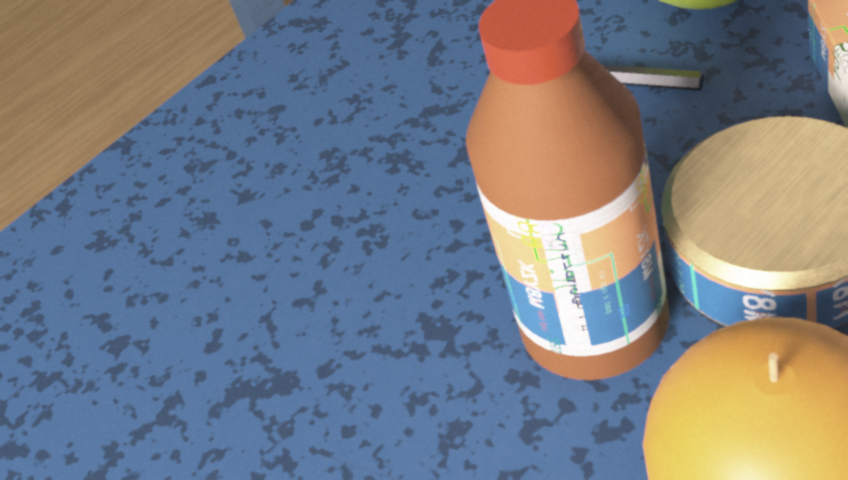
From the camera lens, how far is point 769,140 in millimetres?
464

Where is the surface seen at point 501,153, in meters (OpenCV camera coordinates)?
(0.024, -0.027, 0.385)

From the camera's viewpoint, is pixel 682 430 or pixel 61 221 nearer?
pixel 682 430

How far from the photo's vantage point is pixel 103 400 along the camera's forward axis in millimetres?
503

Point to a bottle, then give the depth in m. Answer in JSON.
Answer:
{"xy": [567, 194], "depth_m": 0.384}

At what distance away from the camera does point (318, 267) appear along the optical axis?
52.5 cm

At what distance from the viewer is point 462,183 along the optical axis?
538mm

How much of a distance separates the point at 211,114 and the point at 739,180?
0.895 feet

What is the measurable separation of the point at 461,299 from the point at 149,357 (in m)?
0.13

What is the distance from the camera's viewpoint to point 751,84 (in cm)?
53.7

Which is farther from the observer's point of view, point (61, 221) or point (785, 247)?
point (61, 221)

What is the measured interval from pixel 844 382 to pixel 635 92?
0.755 ft

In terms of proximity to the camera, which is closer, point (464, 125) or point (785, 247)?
point (785, 247)

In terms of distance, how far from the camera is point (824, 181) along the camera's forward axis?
17.51 inches

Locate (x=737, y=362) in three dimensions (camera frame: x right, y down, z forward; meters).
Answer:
(0.090, 0.035, 0.358)

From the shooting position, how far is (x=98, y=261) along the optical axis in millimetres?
559

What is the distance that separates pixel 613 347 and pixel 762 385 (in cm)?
9.6

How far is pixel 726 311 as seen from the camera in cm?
44.4
